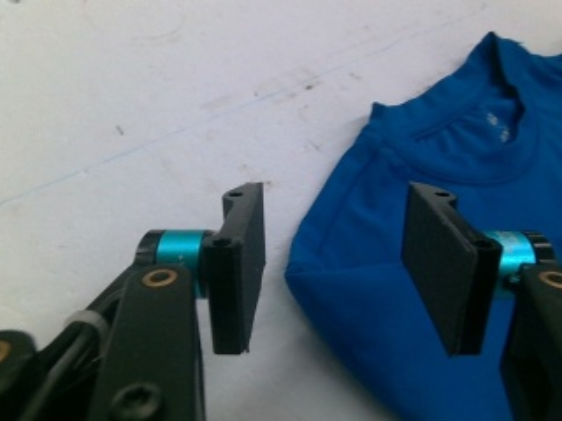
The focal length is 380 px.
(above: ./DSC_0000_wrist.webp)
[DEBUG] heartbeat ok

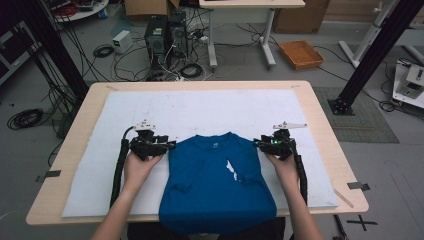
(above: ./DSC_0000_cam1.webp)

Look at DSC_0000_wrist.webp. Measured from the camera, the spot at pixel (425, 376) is 4.6 inches away.
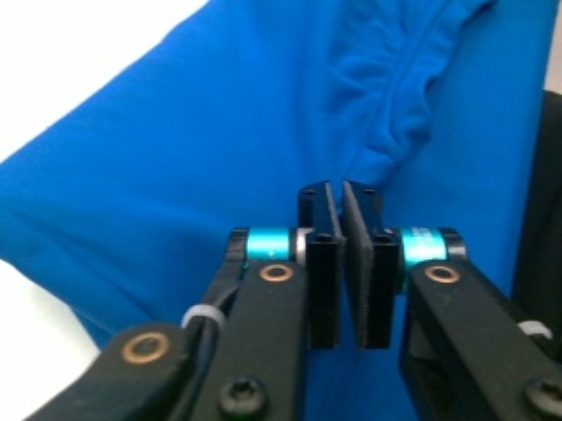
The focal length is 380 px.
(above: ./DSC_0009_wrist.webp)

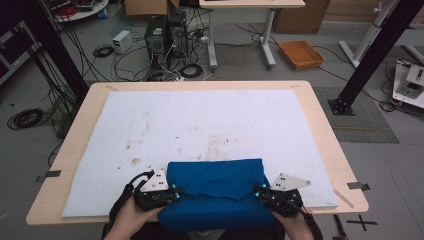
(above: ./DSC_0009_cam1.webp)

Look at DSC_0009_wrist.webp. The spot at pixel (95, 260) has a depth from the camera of 5.1 inches.
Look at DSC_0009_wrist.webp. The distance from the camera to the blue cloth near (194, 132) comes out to 6.4 inches.
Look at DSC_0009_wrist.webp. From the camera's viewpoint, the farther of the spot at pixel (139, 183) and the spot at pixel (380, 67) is the spot at pixel (380, 67).
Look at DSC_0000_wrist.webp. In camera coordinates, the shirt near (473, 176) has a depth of 7.0 inches.
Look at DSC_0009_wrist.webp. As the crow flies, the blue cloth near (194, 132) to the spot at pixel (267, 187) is 1.5 inches.
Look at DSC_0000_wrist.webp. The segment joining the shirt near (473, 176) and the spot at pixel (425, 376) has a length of 4.1 inches.
